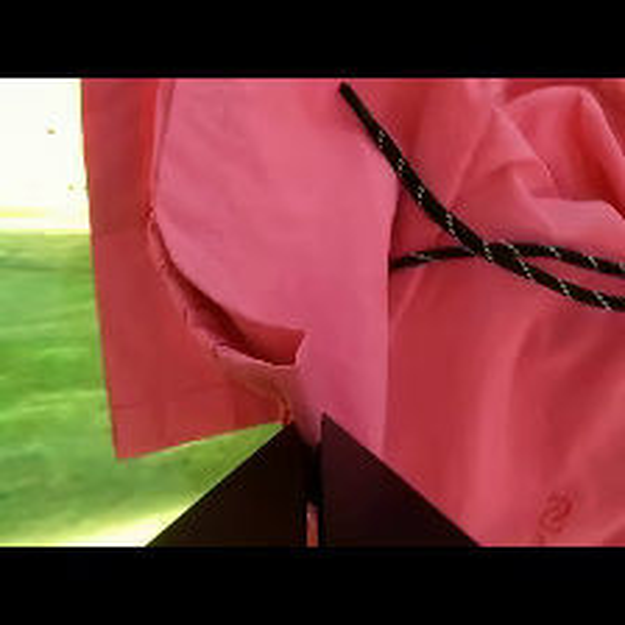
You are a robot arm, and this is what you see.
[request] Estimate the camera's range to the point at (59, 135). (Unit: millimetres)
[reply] approximately 258 millimetres
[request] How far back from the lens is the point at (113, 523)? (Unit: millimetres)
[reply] approximately 269 millimetres
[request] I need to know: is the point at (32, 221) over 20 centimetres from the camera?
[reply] yes
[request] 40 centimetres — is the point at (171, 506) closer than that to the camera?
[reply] yes
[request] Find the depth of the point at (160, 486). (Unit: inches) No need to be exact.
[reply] approximately 11 inches
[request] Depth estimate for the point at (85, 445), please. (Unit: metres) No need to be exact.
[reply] approximately 0.26 metres
